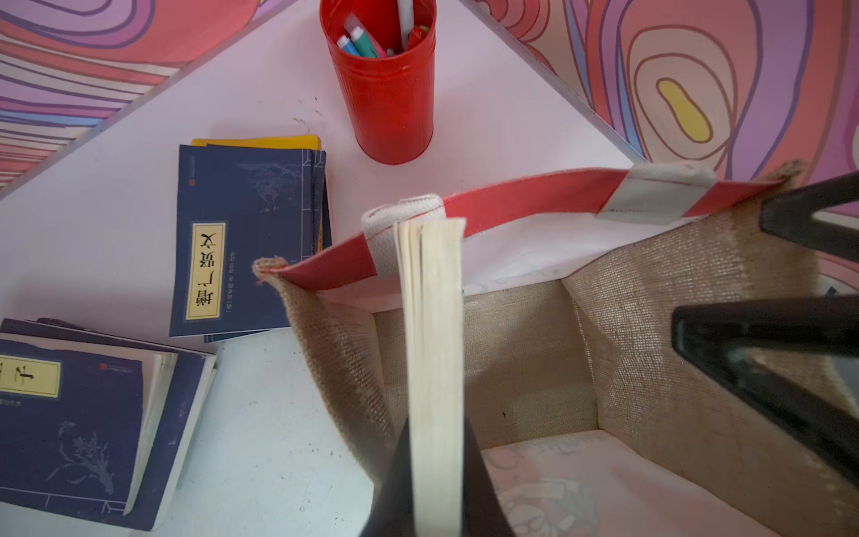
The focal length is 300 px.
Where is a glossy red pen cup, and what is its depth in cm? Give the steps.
Location: (386, 93)
Edge pixels: (339, 82), (434, 82)
Size in pixels = 434 − 339 = 95 px
Physical size ≈ 9.4 cm
Depth = focal length × physical size ÷ size in pixels = 300 × 9.4 ÷ 95 = 29.7 cm
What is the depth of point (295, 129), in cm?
40.2
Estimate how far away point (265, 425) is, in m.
0.324
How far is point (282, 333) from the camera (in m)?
0.345
